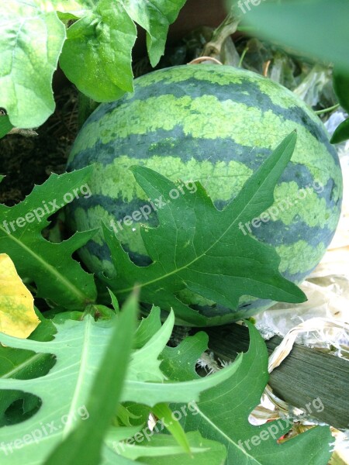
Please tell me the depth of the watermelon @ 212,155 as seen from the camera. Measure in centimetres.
About 64.9 cm

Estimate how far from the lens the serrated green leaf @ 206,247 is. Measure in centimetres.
About 64.5 cm

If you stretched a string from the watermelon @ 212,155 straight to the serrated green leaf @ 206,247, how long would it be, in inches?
About 3.1 in

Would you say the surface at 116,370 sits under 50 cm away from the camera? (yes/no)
Yes

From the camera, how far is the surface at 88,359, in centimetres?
About 56.3 cm

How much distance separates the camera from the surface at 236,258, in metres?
About 0.639 m

